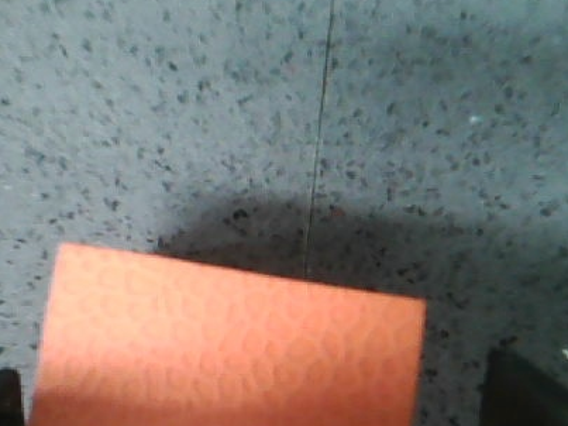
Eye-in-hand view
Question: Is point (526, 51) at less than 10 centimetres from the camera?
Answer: No

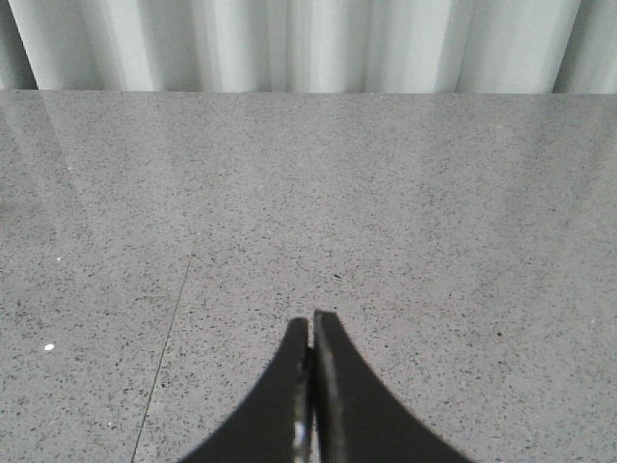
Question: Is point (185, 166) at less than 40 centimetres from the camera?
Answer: No

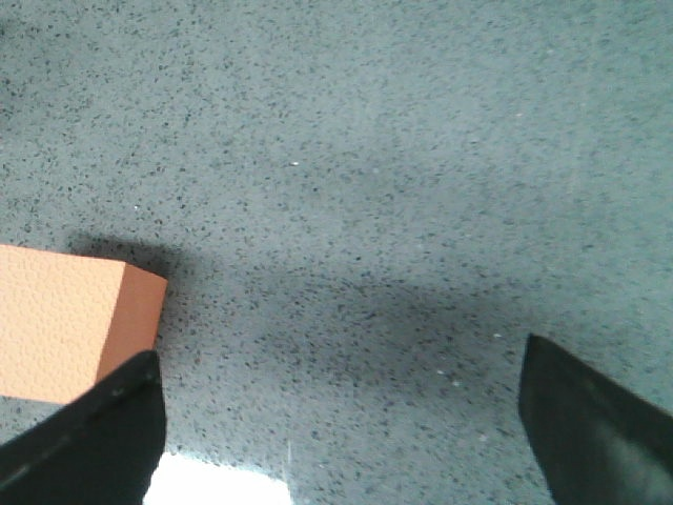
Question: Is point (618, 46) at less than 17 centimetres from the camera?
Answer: No

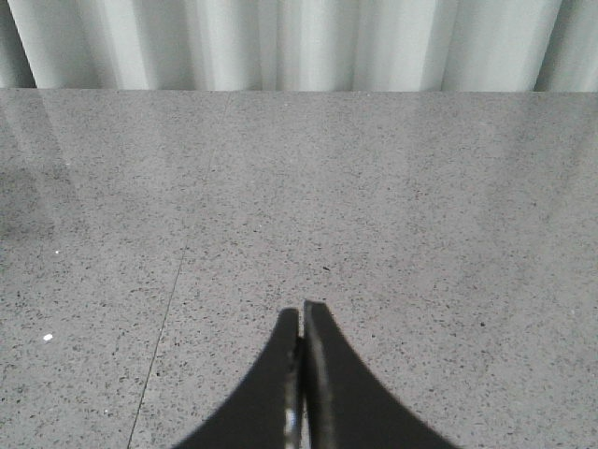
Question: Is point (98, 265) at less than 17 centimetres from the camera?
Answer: No

